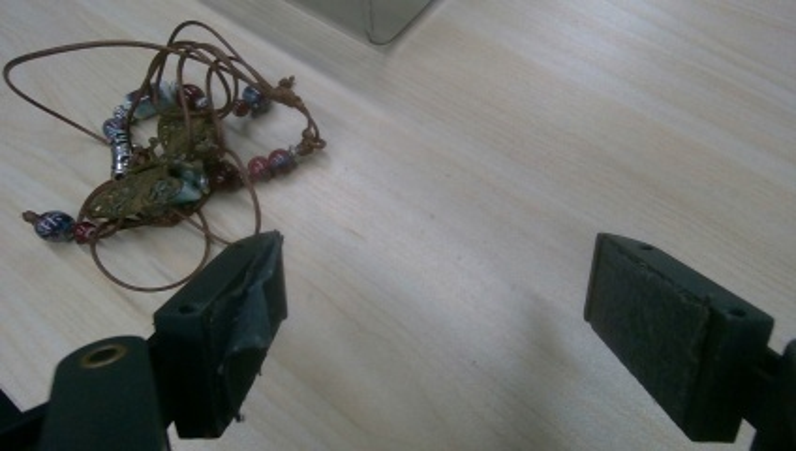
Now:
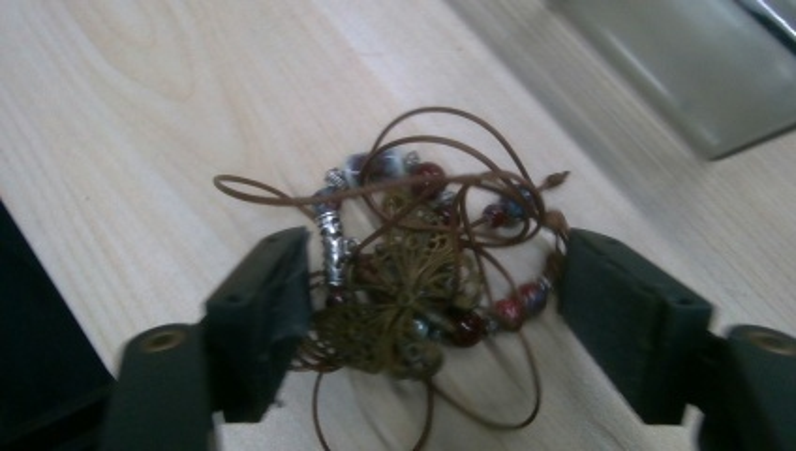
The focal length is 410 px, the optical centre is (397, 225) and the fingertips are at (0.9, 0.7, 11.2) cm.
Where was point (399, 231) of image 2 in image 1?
[165, 121]
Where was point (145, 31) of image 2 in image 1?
out of view
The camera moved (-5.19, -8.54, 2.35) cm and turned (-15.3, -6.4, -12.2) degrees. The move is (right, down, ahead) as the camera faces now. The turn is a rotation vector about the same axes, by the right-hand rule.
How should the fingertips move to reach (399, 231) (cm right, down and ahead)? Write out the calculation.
Match in image 1: (165, 121)
Lens distortion: small
Corrected for the turn = (165, 121) rotated by (15.3, 6.4, 12.2) degrees = (238, -45)
Shift in y = -45 − 231 = -276 px
Pixels from centre = -45 − 225 = -270 px
Depth = (focal length × move down − pixels from centre × move ahead) / shift = (410 × (-8.54) − (-270) × 2.35) / (-276) = (-3501.4 − (-634.5)) / (-276) = -2866.9 / (-276) = 10.4 cm
Right of the camera = (x − centre x) × depth / focal length = (399 − 397) × 10.4 / 410 = 0.1 cm
Down from the camera = (y − centre y) × depth / focal length = (231 − 225) × 10.4 / 410 = 0.2 cm
From the fingertips = (right, down, depth) − fingertips = (0.1, 0.2, 10.4) − (0.9, 0.7, 11.2) = (-0.8, -0.5, -0.8) cm
If I closed now, would that point be between the fingertips? yes
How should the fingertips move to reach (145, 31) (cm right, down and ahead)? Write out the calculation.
Match in image 1: out of view, so can't triangulate
Depth by eye ≈ 12.7 cm
Right of the camera = (x − centre x) × depth / focal length = (145 − 397) × 12.7 / 410 = -7.8 cm
Down from the camera = (y − centre y) × depth / focal length = (31 − 225) × 12.7 / 410 = -6.0 cm
From the fingertips = (right, down, depth) − fingertips = (-7.8, -6.0, 12.7) − (0.9, 0.7, 11.2) = (-8.7, -6.7, 1.5) cm
If I closed now, would that point be between the fingertips? no
